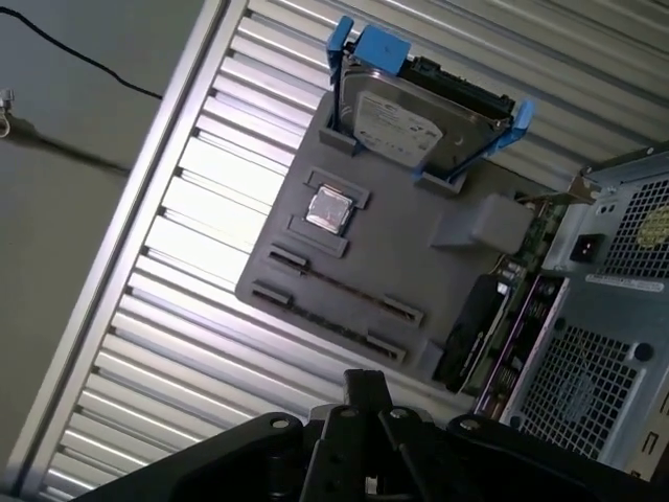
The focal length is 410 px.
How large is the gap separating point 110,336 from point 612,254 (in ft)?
1.404

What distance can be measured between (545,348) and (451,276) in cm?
9.6

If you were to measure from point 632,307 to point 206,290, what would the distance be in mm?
325

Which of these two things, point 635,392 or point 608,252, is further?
point 608,252

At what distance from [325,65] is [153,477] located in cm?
36.9

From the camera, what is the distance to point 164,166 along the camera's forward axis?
0.375m

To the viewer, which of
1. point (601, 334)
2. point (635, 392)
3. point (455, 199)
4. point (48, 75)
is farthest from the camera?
point (48, 75)

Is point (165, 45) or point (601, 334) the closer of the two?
point (601, 334)

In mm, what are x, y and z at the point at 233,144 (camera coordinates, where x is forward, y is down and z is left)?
(377, -102, 93)

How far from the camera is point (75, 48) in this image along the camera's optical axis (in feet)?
3.772

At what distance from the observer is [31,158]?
113.9cm

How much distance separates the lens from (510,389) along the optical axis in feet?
1.095

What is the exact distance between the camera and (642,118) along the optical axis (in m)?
0.379

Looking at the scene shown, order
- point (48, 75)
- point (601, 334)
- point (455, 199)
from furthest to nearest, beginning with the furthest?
point (48, 75) > point (455, 199) > point (601, 334)

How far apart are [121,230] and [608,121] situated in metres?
0.460

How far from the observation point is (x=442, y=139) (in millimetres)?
276

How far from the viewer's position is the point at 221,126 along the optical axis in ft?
1.234

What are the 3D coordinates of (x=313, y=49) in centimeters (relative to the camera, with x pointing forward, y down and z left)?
(37.7, -18.9, 2.0)

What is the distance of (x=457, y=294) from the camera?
37.2cm

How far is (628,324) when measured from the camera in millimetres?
245

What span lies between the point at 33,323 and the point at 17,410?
0.855 ft

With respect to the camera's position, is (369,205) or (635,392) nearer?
(635,392)

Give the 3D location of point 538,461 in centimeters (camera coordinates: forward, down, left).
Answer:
(8.8, 4.4, -4.4)
